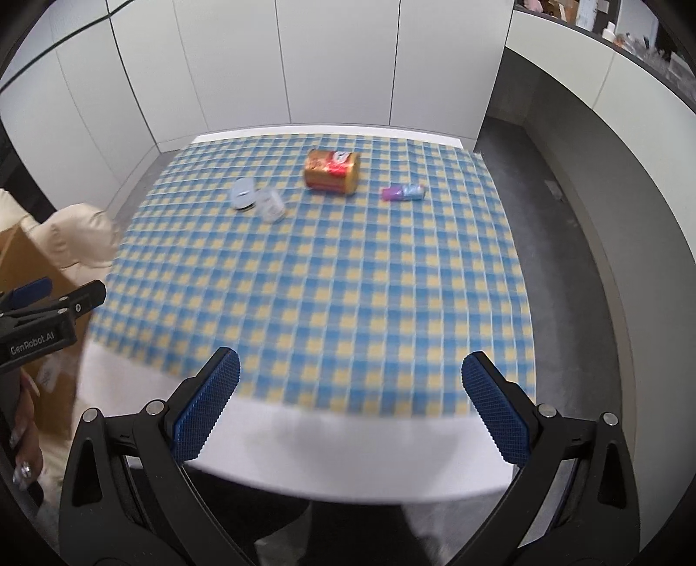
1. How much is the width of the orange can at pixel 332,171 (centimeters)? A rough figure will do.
Just about 7 cm.
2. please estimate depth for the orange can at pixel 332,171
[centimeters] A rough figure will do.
The depth is 32 cm.
